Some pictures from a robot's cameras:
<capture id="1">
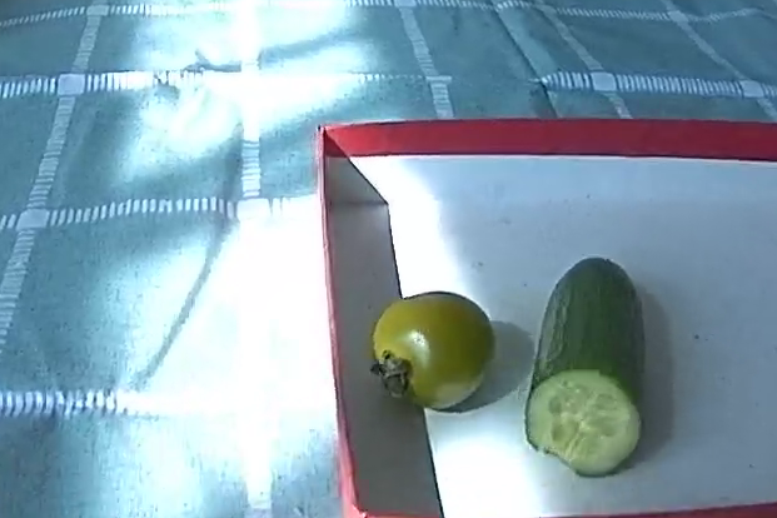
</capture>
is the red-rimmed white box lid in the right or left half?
right
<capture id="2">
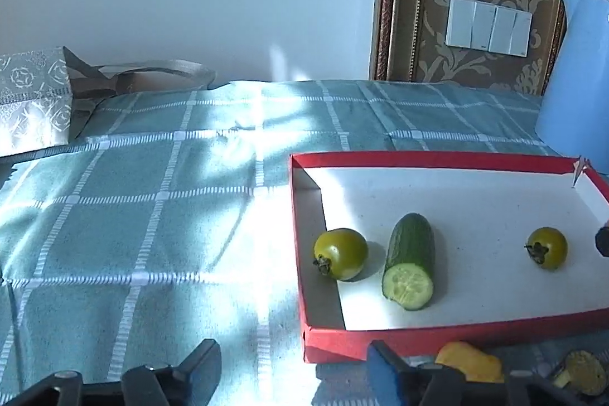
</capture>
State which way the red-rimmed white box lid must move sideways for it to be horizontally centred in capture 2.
left
